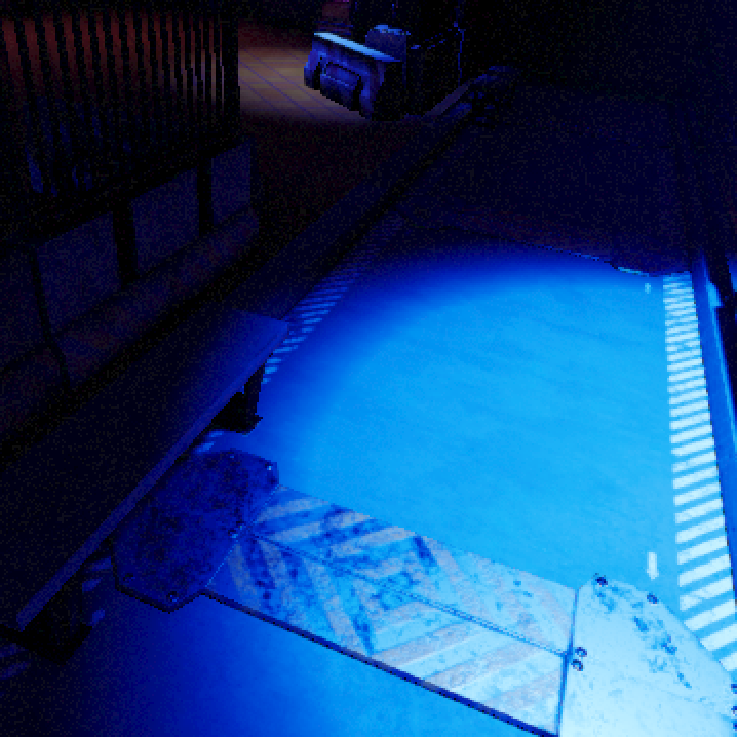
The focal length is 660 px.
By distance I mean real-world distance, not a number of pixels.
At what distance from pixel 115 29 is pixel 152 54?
12807 millimetres

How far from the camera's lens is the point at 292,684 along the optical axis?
293cm

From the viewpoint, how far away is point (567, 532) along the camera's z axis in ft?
12.4

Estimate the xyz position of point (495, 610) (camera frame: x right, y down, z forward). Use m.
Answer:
(0.61, 1.16, 3.29)

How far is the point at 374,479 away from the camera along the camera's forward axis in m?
3.96

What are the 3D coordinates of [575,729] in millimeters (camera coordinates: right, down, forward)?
(857, 1486, 2874)

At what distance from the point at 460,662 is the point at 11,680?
1929mm

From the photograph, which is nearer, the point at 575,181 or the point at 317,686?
the point at 317,686

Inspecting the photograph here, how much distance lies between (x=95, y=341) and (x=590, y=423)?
11.0ft

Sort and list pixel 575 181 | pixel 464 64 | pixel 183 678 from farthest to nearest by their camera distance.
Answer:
pixel 464 64 → pixel 575 181 → pixel 183 678

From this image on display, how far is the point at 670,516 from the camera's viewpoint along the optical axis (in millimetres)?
3957

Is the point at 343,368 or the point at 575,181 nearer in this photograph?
the point at 343,368

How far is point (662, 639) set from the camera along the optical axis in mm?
3260

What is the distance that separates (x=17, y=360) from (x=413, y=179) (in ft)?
18.9

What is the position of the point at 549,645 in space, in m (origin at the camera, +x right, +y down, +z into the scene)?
(0.83, 1.27, 3.17)

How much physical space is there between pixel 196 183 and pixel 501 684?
389 centimetres

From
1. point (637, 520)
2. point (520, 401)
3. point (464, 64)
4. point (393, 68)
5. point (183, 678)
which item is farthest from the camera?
point (464, 64)

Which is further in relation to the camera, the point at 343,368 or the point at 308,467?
the point at 343,368

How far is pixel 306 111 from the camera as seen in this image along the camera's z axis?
33.3 ft

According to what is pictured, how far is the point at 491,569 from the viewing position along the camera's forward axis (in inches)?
137

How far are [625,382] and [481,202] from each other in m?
3.58

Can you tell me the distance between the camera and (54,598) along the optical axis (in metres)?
2.62

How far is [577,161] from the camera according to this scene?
31.4 ft
